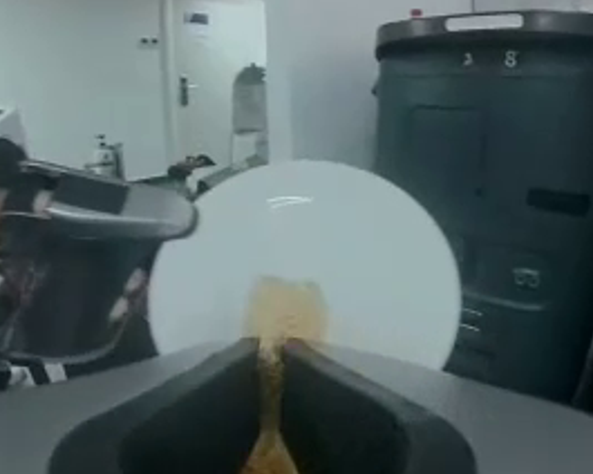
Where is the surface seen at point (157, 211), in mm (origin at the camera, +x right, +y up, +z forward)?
(-73, 12, 169)

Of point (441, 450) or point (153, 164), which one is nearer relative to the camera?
point (441, 450)

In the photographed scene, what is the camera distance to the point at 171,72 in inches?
122.37

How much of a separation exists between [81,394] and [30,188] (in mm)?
140

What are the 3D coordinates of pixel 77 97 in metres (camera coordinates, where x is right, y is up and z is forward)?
(-2.083, 1.263, 2.632)

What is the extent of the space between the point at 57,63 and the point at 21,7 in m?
0.624

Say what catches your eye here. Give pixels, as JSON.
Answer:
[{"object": "sponge", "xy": [283, 318]}]

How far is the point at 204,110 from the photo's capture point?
11.469 ft

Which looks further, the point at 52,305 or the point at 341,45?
the point at 341,45

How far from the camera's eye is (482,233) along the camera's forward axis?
62.3 centimetres

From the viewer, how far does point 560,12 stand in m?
0.372

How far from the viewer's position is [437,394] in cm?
7.9

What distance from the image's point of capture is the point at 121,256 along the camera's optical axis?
0.176 meters

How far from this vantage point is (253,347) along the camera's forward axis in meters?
0.111

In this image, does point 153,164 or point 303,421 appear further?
point 153,164

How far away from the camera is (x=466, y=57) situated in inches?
20.90

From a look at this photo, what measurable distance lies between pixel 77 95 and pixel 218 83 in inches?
60.01

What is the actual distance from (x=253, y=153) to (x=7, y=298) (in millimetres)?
1559
